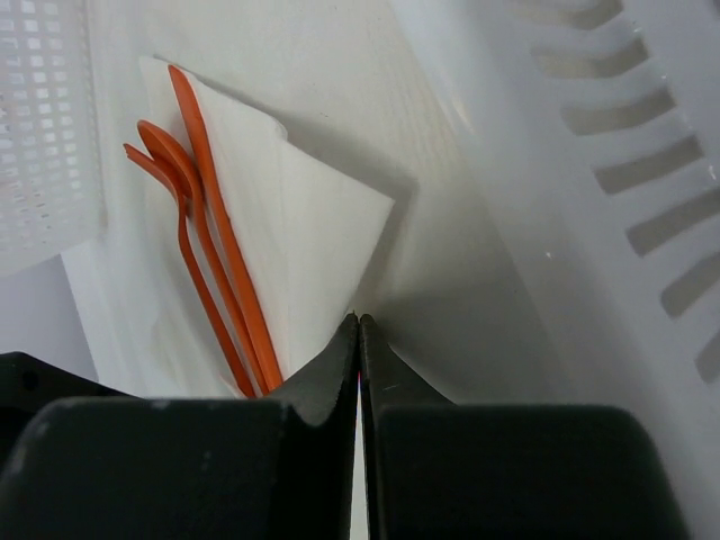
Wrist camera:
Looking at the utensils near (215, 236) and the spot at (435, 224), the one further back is the utensils near (215, 236).
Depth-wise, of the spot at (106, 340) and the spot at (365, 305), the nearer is the spot at (365, 305).
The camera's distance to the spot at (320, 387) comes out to 8.7 centimeters.
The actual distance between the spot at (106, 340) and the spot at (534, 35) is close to 57.9 centimeters.
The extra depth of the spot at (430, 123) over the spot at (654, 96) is 3.8 centimeters.
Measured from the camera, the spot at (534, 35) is 8.8 centimeters away.
